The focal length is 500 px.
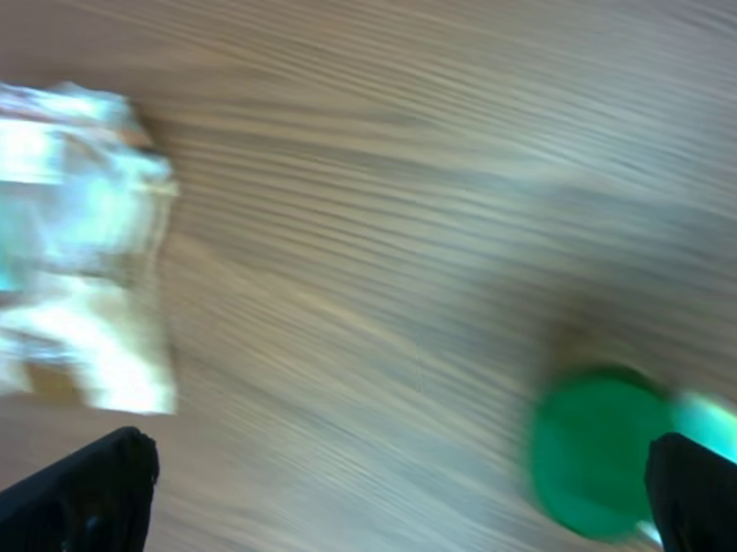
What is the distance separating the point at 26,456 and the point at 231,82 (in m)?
0.355

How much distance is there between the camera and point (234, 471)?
0.354 meters

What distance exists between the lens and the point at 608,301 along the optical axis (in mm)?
248

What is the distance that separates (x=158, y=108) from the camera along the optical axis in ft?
1.135

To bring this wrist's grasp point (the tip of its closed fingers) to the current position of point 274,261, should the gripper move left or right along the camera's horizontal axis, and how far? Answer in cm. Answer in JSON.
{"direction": "left", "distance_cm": 6.7}

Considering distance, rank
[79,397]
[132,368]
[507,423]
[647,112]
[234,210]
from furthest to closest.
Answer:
[79,397] > [132,368] > [234,210] > [507,423] > [647,112]

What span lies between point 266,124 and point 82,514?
10.64 inches

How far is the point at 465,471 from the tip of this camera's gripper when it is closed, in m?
0.215

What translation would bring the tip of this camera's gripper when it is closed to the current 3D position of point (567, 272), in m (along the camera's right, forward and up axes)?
(0.097, 0.160, 0.036)

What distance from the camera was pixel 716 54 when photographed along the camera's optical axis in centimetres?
21.9

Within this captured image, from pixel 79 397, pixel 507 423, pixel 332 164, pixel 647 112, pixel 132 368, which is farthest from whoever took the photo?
pixel 79 397

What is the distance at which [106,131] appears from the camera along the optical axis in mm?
344

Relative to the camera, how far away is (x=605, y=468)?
0.180 meters

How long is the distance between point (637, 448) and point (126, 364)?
1.048ft

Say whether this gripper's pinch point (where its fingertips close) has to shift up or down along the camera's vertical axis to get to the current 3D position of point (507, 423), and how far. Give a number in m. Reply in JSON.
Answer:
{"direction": "down", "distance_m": 0.049}

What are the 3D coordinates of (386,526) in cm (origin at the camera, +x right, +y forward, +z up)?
(1.2, 31.2, -15.7)

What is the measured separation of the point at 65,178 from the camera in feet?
1.135

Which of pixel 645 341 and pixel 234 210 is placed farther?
pixel 234 210

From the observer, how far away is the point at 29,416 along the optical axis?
429 millimetres

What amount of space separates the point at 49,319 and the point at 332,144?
22.6 centimetres

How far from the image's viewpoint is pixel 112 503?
86 millimetres

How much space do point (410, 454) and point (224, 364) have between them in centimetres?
14.0

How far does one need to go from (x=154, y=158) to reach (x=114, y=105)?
0.168 feet

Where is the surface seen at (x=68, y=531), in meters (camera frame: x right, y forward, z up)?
(-0.044, 0.077, -0.038)

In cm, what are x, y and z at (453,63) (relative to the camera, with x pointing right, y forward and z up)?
(4.7, 26.7, 11.6)

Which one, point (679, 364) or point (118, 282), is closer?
point (679, 364)

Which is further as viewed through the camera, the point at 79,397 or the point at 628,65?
the point at 79,397
